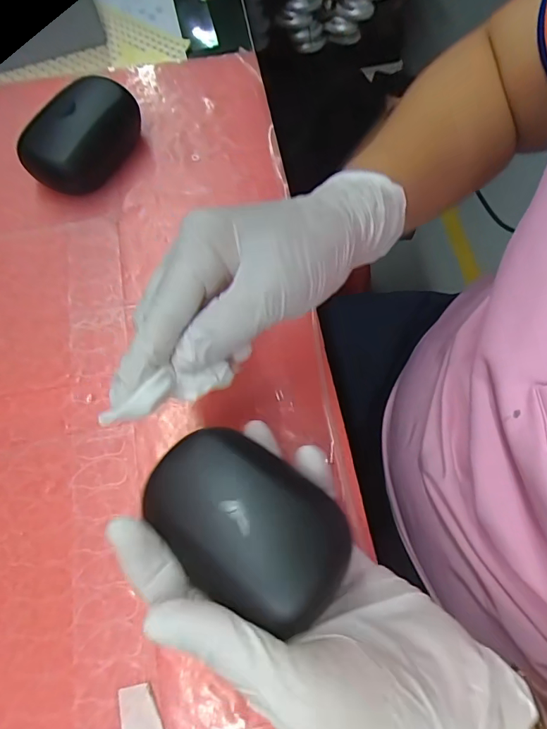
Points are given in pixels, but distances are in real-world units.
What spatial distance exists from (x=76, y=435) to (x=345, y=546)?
0.538 feet

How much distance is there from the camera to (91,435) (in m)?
0.255

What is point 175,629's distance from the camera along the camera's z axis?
0.508 ft

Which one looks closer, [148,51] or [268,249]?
[268,249]

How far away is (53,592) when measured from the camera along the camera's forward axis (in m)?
0.226

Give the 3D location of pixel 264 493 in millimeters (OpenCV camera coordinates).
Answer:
(-3, 51, 177)

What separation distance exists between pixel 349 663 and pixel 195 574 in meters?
0.063

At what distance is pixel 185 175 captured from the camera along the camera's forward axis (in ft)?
1.047

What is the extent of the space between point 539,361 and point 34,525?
0.858 ft

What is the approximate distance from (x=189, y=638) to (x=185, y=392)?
91mm

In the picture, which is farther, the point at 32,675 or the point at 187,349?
the point at 32,675

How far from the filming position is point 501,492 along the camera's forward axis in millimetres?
229

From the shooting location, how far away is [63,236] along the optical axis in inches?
11.94

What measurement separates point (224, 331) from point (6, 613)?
184mm

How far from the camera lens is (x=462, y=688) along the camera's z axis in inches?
6.17

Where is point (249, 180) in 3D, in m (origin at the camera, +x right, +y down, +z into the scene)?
(-0.017, -0.132, 0.321)

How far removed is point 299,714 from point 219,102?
376mm

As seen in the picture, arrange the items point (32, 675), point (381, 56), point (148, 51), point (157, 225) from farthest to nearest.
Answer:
point (381, 56)
point (148, 51)
point (157, 225)
point (32, 675)

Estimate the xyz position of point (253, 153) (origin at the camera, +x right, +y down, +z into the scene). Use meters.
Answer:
(-0.015, -0.156, 0.330)

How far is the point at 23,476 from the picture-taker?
24.5 centimetres

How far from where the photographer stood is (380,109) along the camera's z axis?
0.664 metres

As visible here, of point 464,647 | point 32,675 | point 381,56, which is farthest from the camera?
point 381,56

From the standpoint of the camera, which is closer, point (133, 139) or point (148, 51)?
point (133, 139)
